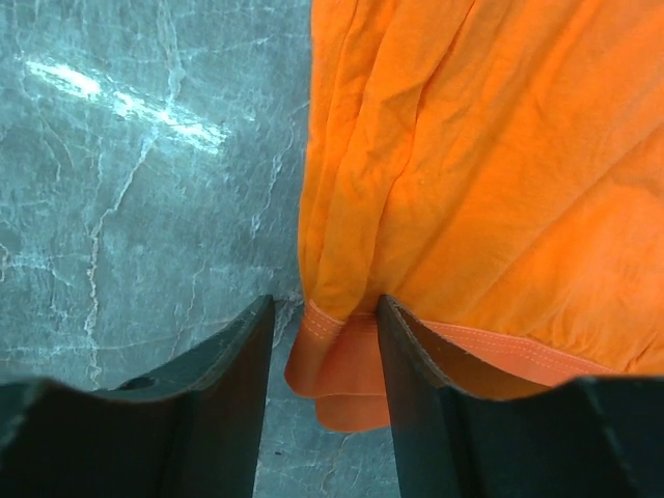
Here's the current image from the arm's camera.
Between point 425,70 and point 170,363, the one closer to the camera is point 170,363.
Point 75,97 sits 12.3 cm from the camera.
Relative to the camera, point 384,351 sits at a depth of 13.2 cm.
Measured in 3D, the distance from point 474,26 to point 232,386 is 12.0 cm.
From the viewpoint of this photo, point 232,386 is 8.8 cm away.
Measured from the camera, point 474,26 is 12.0 cm away.
